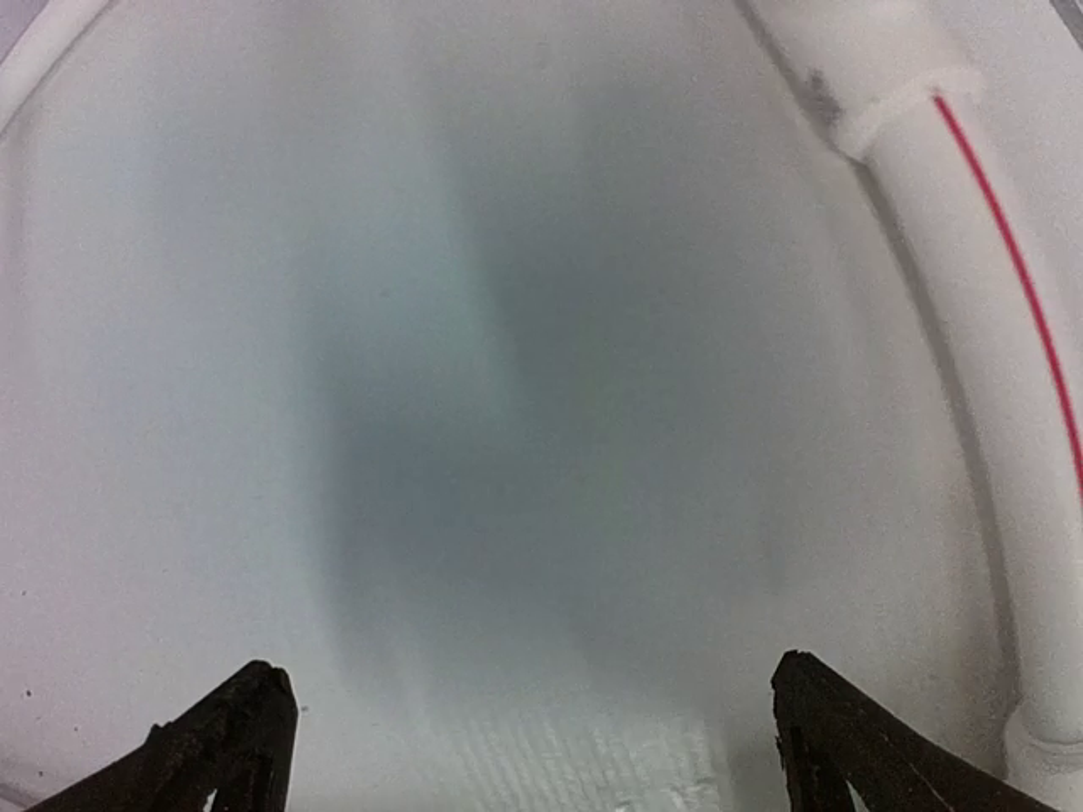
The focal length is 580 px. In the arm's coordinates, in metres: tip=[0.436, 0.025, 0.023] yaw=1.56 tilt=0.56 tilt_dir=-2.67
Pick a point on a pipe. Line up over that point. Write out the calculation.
Pipe: at (885, 80)
Spot straight below the gripper: (576, 640)
Gap right in the image ≈ 0.076 m
Gap up in the image ≈ 0.127 m
Image right, in the arm's axes = (cos(yaw), sin(yaw)) = (cos(1.56), sin(1.56)) = (0.011, 1.000)
Image up, in the arm's axes = (-sin(yaw), cos(yaw)) = (-1.000, 0.011)
Move = gap right · image right + gap up · image up = 0.076 · (0.011, 1.000) + 0.127 · (-1.000, 0.011) = (-0.126, 0.077) m
Target = tip + move = (0.436, 0.025) + (-0.126, 0.077) = (0.310, 0.102) m
Distance to move = √((-0.126)² + 0.077²) = 0.148 m
Already lined up (within 0.02 m)? 0.148 ≥ 0.02, so no
